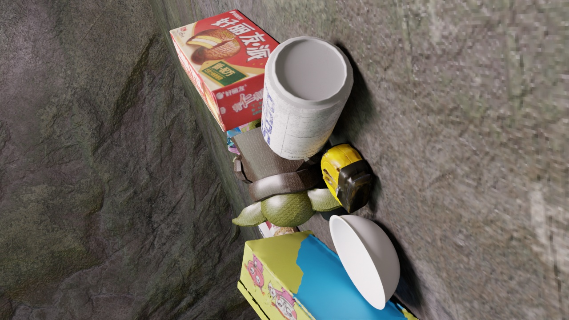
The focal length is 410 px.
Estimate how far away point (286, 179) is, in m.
0.485
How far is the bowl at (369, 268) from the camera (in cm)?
45.0
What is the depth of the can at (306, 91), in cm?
41.0
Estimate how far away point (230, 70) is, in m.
0.530
